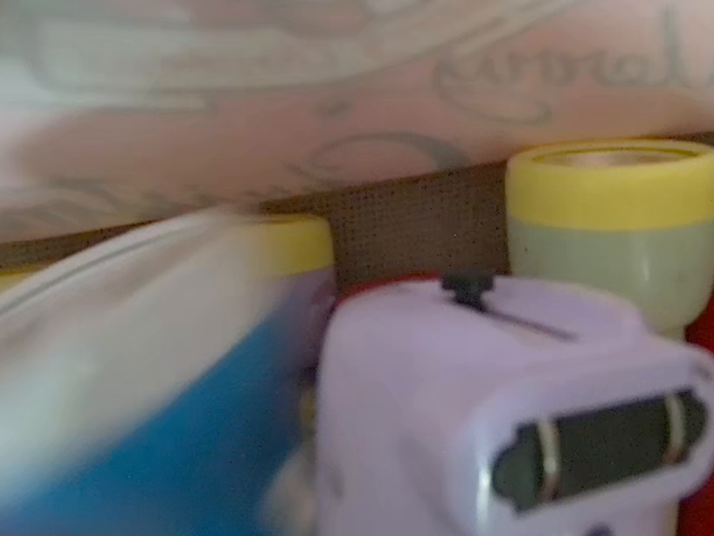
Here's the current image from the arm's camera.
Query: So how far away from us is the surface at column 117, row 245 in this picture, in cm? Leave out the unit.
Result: 9.6
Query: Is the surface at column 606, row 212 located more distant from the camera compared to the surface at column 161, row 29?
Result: yes
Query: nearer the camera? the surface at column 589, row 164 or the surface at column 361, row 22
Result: surface at column 361, row 22
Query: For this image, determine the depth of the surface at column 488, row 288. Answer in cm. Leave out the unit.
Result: 6.2
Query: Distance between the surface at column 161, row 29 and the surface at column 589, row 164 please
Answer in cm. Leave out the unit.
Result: 7.3
